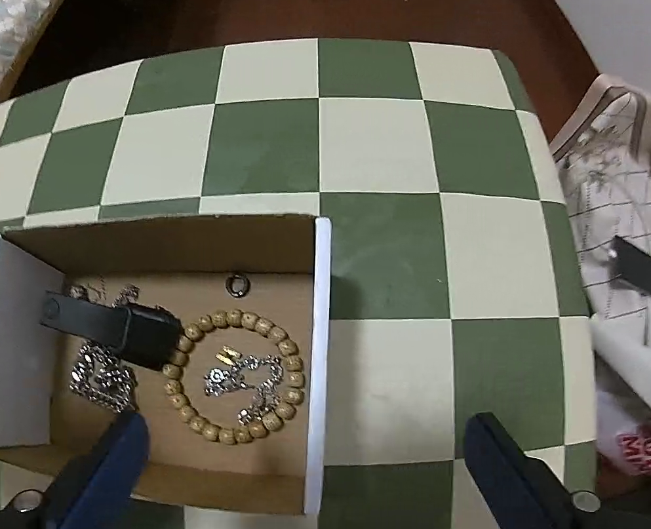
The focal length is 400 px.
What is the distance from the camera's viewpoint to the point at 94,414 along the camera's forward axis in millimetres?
201

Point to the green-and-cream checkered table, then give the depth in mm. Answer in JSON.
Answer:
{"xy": [374, 151], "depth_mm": 256}

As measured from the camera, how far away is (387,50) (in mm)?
289

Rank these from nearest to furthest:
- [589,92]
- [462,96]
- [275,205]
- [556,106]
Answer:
[275,205] → [462,96] → [589,92] → [556,106]

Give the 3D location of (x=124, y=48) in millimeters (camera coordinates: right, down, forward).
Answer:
(-536, -609, 900)

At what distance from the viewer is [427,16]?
3.040 feet

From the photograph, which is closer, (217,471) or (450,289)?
(217,471)

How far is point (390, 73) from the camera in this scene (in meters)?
0.28

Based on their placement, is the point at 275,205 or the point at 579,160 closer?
the point at 275,205

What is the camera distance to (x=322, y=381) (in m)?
0.14

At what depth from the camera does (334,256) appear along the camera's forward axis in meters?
0.23

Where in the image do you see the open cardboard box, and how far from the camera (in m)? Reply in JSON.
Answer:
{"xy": [316, 356], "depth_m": 0.145}

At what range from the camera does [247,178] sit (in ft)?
0.82

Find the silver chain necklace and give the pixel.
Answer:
[261, 382]

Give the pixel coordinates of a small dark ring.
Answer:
(236, 284)

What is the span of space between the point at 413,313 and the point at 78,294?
204mm

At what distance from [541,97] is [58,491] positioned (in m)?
1.09

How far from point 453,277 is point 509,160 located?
0.10m

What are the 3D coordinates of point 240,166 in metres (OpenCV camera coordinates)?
(-0.054, -0.064, 0.253)

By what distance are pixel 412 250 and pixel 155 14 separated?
1158mm

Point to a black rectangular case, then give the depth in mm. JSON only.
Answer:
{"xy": [112, 323], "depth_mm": 172}

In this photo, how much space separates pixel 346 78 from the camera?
0.910 ft
